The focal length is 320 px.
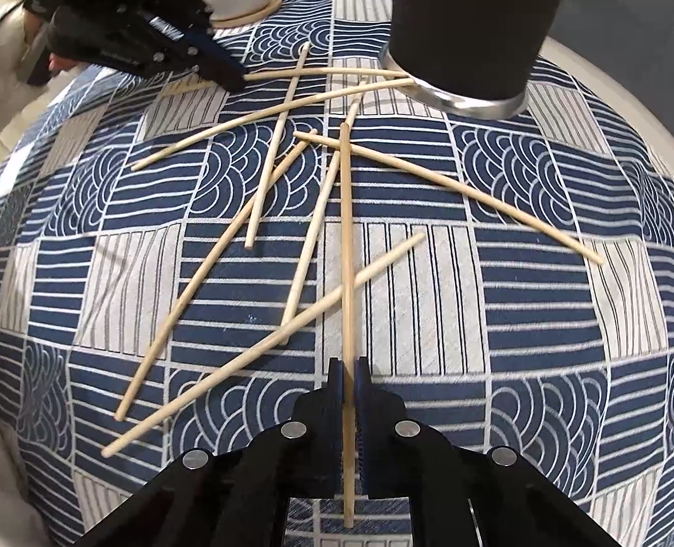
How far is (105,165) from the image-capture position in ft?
0.60

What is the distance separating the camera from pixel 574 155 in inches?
6.41

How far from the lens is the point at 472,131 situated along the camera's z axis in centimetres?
17.0

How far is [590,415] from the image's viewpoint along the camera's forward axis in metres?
0.11

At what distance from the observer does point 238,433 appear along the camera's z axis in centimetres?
12.1

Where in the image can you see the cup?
(475, 15)

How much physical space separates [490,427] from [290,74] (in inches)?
9.70

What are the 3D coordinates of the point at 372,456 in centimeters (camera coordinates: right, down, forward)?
(0.9, 4.6, 7.0)

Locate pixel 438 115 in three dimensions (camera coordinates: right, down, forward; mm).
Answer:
(64, -101, 176)

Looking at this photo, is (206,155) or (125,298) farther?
(206,155)

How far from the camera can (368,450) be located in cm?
7.2

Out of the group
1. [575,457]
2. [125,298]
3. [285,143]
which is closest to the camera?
[575,457]

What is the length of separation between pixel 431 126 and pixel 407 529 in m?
0.21

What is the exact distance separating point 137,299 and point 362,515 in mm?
153

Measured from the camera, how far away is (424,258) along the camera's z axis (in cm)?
14.3

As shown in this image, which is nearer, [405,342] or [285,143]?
[405,342]

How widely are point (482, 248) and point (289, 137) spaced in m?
0.12

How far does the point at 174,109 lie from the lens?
19.5 cm
